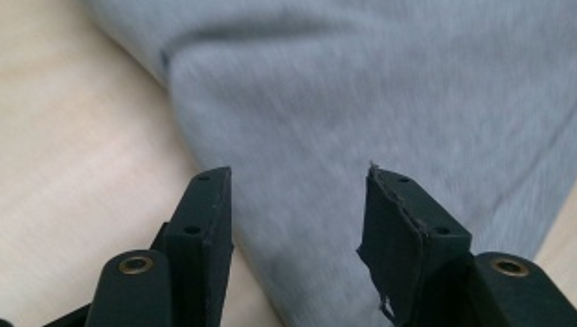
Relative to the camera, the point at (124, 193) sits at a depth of 144mm.
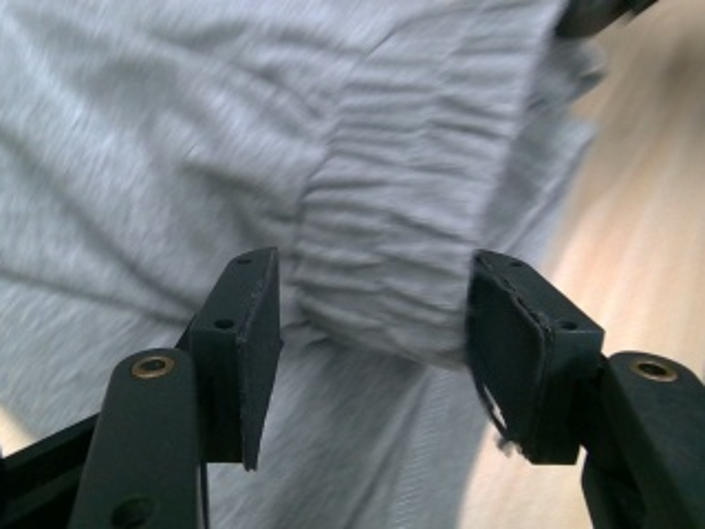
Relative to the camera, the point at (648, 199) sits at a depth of 214mm.
